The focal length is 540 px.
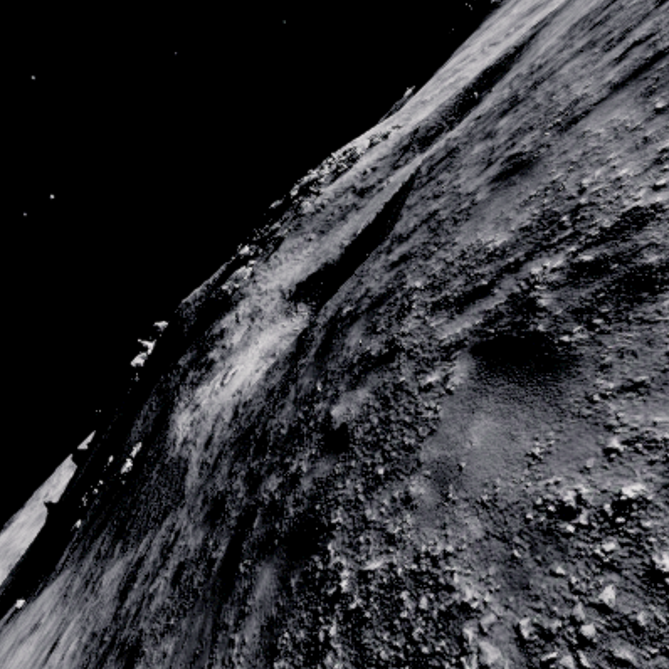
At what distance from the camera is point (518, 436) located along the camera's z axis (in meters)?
3.02

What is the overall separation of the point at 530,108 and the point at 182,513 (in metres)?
9.98

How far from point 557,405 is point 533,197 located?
3371 millimetres

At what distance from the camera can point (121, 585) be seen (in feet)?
37.4

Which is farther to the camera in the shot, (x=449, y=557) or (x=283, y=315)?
(x=283, y=315)

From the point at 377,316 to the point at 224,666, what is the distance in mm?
4539

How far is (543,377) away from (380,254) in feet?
25.0

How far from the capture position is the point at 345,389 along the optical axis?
6.52 metres

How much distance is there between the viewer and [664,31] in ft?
19.7

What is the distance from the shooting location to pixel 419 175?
46.2 ft

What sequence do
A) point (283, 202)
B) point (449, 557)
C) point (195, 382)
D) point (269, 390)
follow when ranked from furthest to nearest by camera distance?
point (283, 202) > point (195, 382) > point (269, 390) > point (449, 557)

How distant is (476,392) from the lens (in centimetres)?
375

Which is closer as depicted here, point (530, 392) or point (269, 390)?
point (530, 392)

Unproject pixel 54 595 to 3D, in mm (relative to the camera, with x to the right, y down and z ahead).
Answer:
(-10767, 10007, 20506)

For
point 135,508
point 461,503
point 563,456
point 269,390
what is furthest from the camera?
point 135,508

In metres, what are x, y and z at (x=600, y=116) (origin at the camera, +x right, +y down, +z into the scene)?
(2.79, -2.29, 5.70)

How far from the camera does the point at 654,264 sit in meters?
3.11

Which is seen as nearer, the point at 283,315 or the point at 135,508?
the point at 135,508

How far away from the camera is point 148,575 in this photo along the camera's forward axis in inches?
381

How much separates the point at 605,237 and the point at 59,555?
109ft

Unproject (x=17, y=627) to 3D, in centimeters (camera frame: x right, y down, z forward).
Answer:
(-1376, 1269, 2313)

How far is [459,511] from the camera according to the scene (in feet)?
9.92

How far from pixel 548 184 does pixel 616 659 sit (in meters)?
4.73
